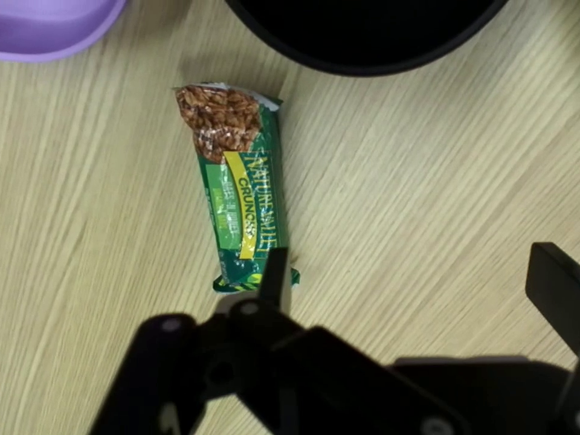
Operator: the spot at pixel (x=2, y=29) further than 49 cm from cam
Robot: No
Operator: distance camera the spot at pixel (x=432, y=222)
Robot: Around 26.1 cm
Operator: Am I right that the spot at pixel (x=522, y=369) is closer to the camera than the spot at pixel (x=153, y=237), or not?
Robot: Yes
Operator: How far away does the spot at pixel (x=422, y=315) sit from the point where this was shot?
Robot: Around 29.6 cm
